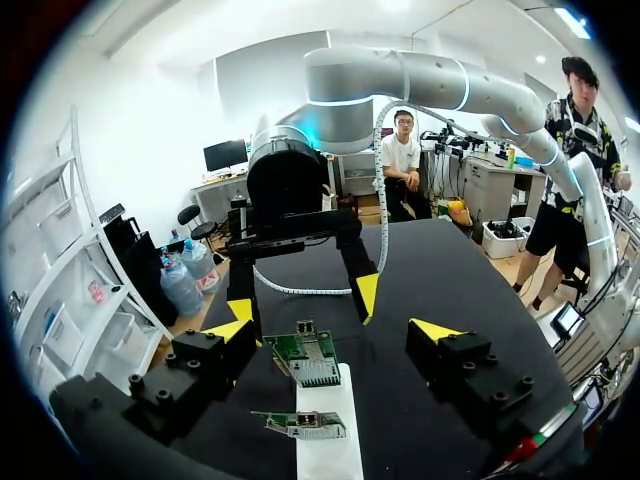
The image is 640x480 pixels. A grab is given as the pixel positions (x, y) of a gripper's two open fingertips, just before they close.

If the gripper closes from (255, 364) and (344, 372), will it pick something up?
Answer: No

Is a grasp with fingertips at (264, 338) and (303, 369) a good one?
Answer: No

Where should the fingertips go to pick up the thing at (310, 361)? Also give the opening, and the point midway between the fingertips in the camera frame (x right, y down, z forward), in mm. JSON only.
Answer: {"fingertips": [[262, 346], [344, 341]], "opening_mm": 87, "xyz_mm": [-29, 103, 196]}

